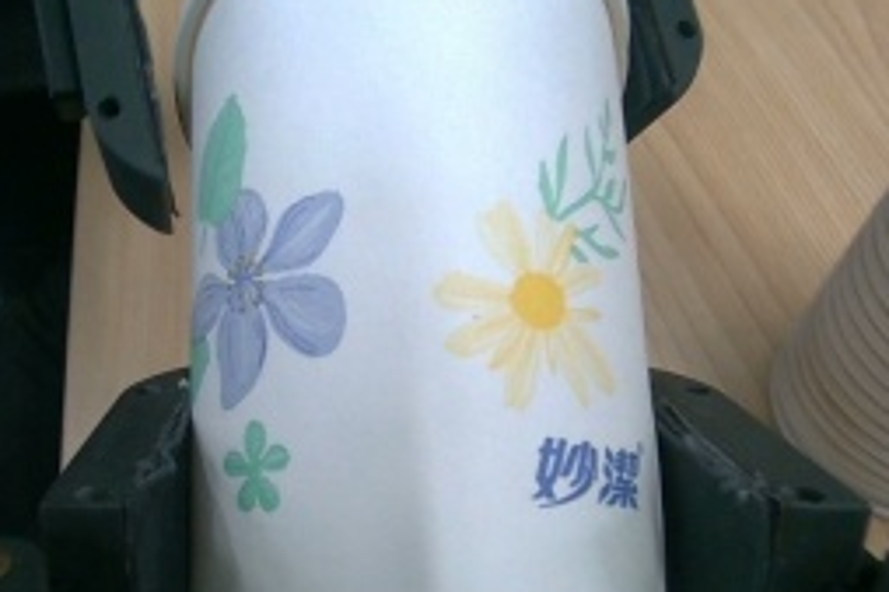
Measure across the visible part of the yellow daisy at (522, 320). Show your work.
True span: about 1.9 cm
Endpoints: (507, 204), (532, 395)
Span in pixels = sqrt((532 - 507)^2 + (395 - 204)^2) = 193 px
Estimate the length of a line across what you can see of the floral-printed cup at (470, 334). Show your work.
True span: about 4.8 cm
Endpoints: (195, 339), (642, 331)
Span in pixels = sqrt((642 - 195)^2 + (339 - 331)^2) = 447 px
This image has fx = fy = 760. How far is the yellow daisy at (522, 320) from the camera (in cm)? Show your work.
Depth = focal length * true span / span in pixels = 760 * 1.9 / 193 = 7.5 cm
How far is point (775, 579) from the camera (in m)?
0.069
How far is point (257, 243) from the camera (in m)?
0.079
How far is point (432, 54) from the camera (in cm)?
7.7
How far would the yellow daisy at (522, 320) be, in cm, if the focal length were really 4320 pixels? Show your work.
Depth = focal length * true span / span in pixels = 4320 * 1.9 / 193 = 42.5 cm
